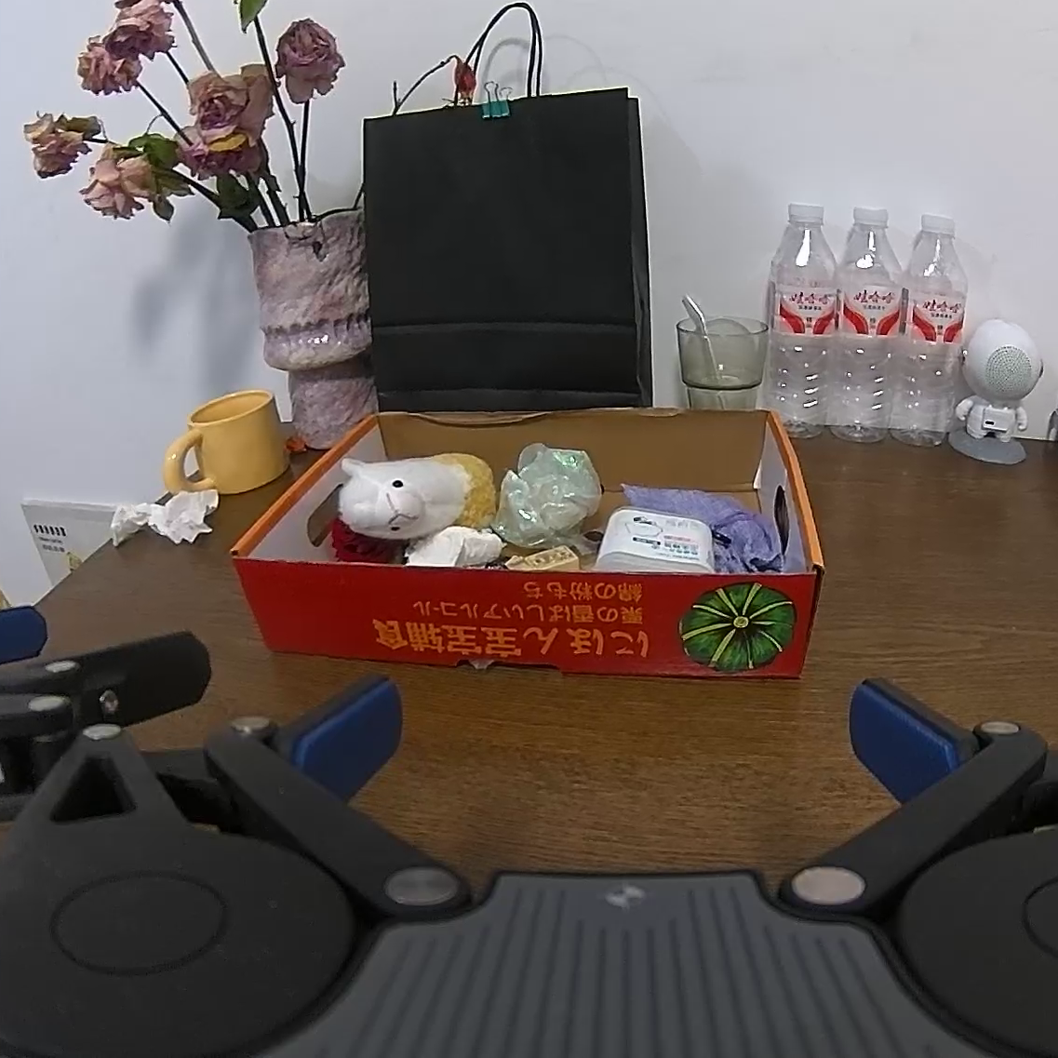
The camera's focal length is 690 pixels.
### If the camera rolled a full turn around its lens axis, which side of the image would the crumpled white tissue be on, right or left?
Left

### If the crumpled white tissue slid into the white pack, which way would the white pack get knocked from the camera's view, left or right?
Right

### To slide the purple cloth at (743,532) away from the centre of the photo, which side of it should I push, right or left?
Left

### To check whether a tray fits between them, you run a ruler from the white plush sheep toward the white pack. Which way in the picture does it point, right or left?
Right

